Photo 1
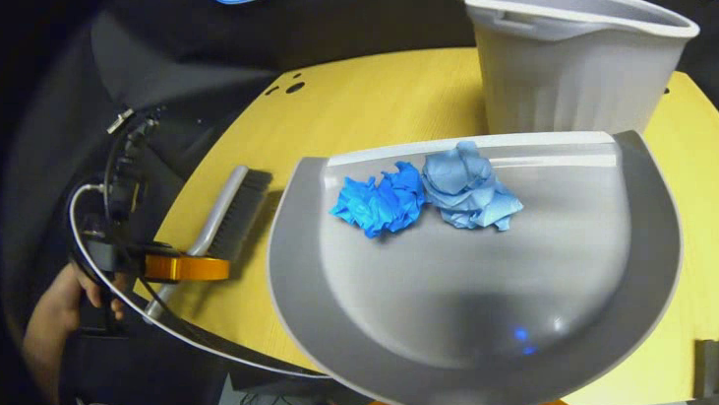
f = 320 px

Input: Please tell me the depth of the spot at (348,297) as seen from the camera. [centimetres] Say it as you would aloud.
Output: seventeen centimetres
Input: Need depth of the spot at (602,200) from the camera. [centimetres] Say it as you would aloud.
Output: fourteen centimetres
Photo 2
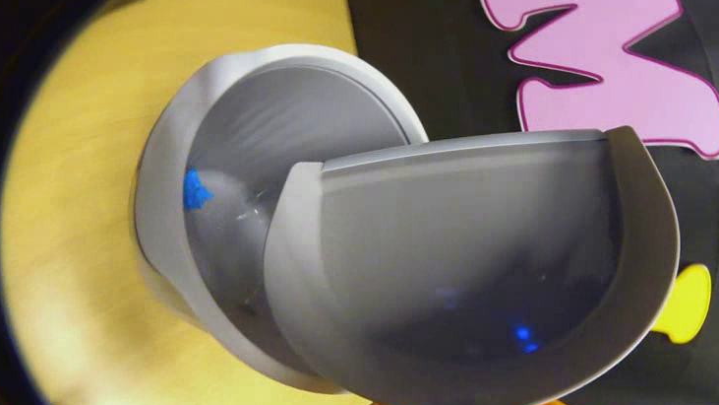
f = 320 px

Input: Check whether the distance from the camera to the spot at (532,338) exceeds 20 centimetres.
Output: no
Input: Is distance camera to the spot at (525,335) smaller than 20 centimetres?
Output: yes
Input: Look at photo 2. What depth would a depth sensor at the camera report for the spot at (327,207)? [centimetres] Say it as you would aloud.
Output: nineteen centimetres
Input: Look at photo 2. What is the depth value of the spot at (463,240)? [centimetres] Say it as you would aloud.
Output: fifteen centimetres
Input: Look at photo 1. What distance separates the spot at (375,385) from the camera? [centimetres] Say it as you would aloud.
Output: eleven centimetres
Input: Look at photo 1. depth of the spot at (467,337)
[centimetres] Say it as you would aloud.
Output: thirteen centimetres
